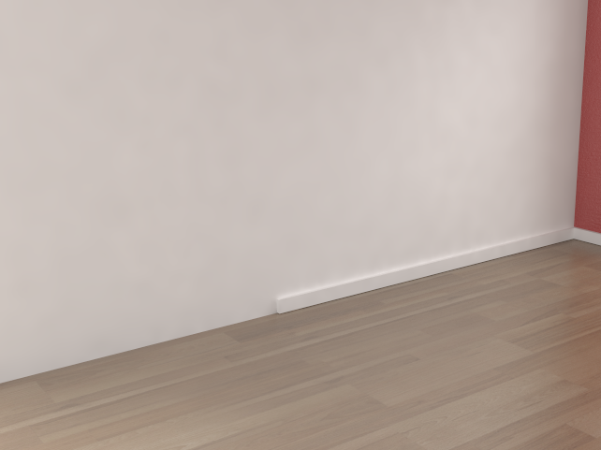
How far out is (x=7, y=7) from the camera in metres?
2.68

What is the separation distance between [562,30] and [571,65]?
20 centimetres

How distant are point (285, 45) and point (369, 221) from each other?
86 centimetres

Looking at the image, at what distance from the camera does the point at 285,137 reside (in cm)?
333

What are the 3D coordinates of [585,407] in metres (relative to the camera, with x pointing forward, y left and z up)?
(2.54, -0.89, -0.57)

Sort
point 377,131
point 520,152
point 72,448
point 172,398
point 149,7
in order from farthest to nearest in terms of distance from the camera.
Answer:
1. point 520,152
2. point 377,131
3. point 149,7
4. point 172,398
5. point 72,448

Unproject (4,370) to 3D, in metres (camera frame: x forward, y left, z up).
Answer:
(2.89, 1.00, -0.49)

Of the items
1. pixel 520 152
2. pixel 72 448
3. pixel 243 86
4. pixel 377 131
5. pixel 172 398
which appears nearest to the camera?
pixel 72 448

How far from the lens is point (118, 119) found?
2.94 m

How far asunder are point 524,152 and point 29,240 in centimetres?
243

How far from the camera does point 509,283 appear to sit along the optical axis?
374 cm

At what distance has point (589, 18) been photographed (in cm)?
416

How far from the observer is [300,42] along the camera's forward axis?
10.8 ft

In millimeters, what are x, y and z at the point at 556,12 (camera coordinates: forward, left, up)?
(4047, -1261, 1048)

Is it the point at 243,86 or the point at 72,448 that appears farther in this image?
the point at 243,86

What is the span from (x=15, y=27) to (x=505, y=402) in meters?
1.95

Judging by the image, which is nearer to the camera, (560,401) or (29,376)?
(560,401)

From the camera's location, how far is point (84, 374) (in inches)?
115

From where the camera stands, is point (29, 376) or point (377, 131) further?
point (377, 131)

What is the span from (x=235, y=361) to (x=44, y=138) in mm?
1001

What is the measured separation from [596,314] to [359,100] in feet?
4.33

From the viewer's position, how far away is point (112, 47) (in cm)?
288

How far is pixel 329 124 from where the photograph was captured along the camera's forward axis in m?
3.43
